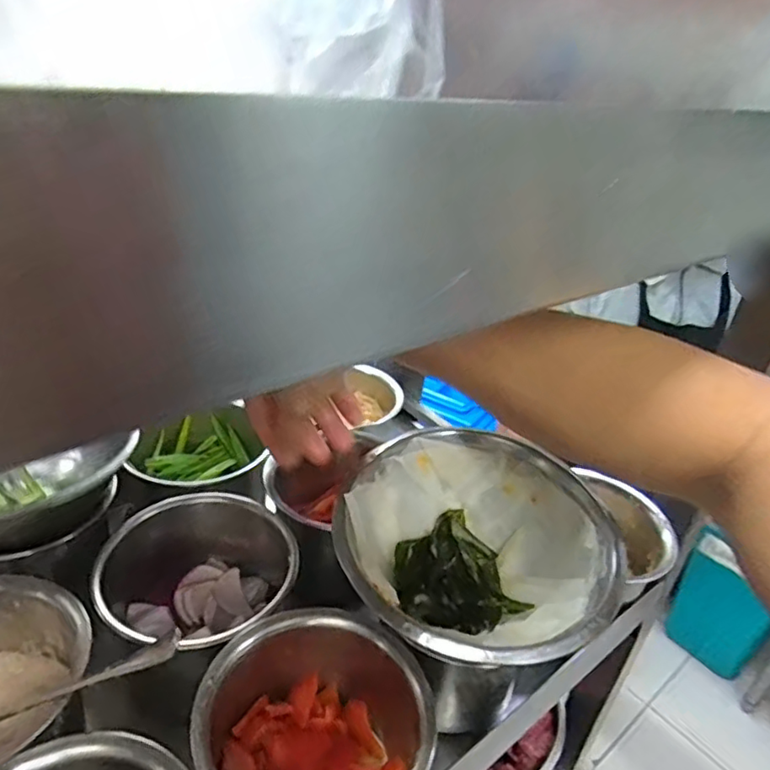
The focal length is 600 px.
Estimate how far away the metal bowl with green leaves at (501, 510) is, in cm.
37.1
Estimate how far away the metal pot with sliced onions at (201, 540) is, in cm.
39.6
